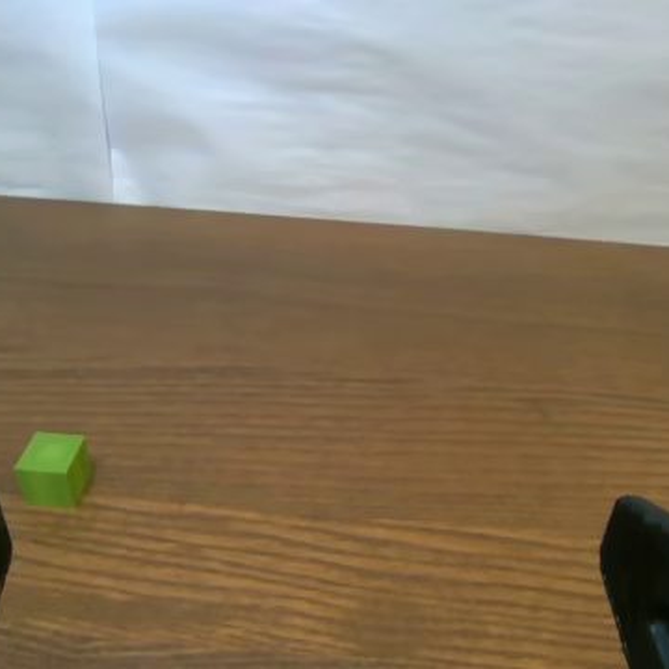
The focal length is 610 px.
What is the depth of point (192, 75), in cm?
56.4
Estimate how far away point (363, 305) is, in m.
0.49
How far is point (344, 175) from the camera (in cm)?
60.8
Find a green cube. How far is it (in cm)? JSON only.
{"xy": [54, 467], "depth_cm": 30.2}
